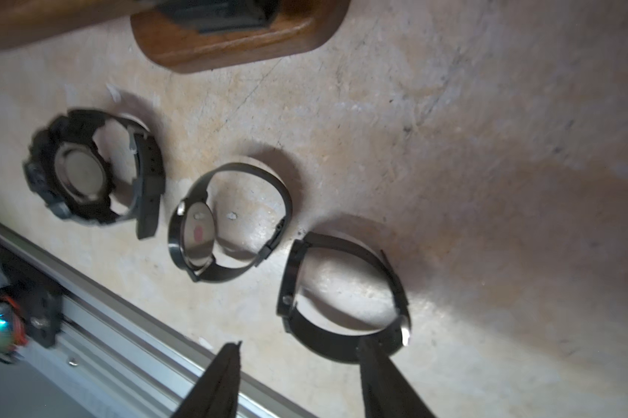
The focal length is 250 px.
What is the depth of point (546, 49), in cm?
10.6
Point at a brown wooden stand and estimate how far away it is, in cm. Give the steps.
Position in the image: (186, 51)
Edge pixels: (137, 44), (337, 28)
Span in pixels = sqrt((337 - 137)**2 + (44 - 28)**2) = 201 px
True span ~ 11.5 cm
Distance from the camera = focal length * true span / span in pixels = 250 * 11.5 / 201 = 14.3 cm
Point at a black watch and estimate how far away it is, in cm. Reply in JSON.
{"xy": [335, 346], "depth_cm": 14.2}
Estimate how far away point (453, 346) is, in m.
0.138
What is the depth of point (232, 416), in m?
0.090
